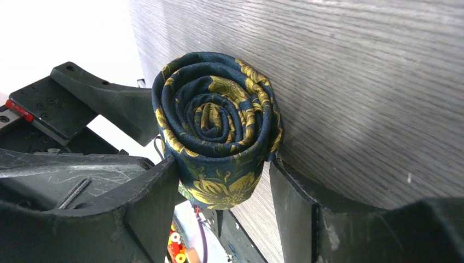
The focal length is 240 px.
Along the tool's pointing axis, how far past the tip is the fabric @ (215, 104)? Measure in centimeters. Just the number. 2.3
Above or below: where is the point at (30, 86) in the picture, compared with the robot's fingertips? above
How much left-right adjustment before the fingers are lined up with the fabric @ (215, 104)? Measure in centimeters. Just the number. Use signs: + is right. -0.5
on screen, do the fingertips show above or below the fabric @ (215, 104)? below
